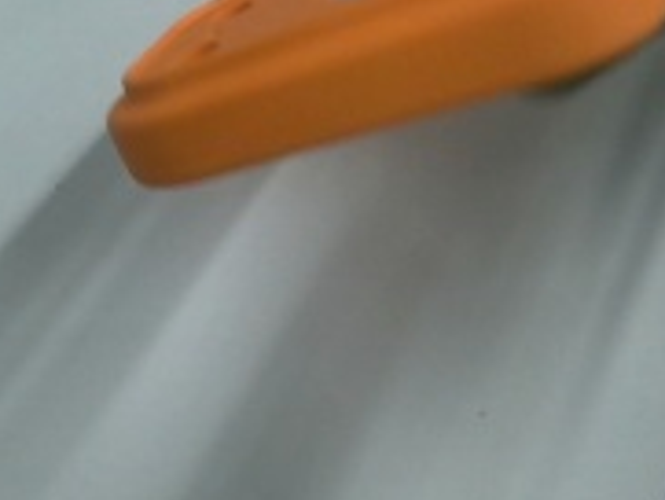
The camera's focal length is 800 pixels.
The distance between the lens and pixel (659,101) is 269 millimetres.
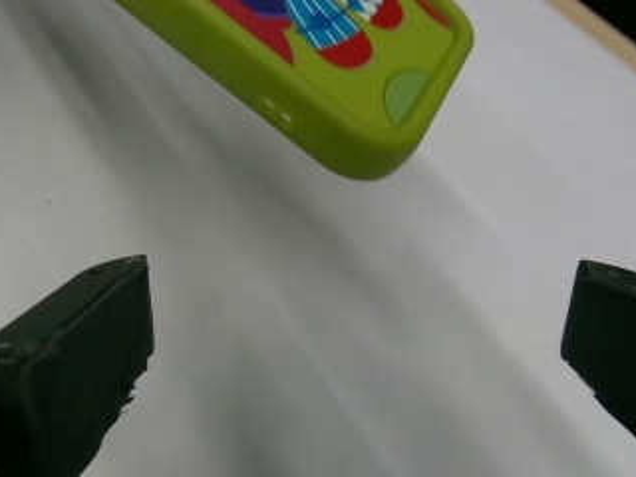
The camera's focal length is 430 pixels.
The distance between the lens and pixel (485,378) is 159 millimetres.
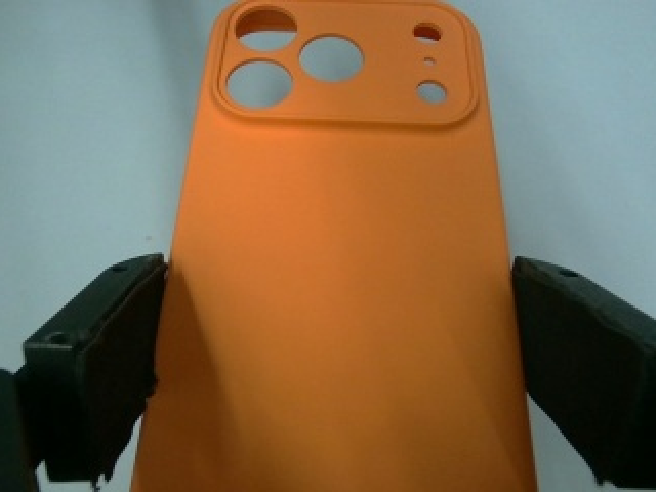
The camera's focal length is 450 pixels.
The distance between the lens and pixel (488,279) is 86 millimetres.
